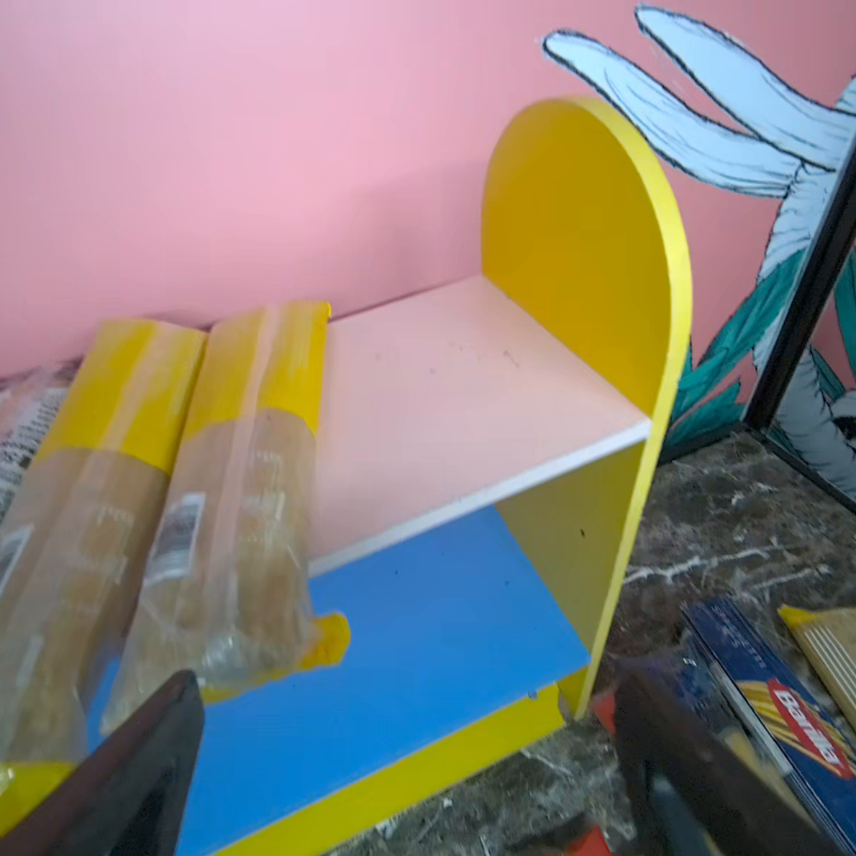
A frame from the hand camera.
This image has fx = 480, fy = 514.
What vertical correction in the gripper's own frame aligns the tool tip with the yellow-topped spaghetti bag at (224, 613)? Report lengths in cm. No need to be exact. down by 5 centimetres
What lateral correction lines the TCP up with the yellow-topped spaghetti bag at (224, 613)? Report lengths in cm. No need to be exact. left by 6 centimetres
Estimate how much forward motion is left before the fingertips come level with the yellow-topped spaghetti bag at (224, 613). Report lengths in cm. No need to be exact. 6 centimetres
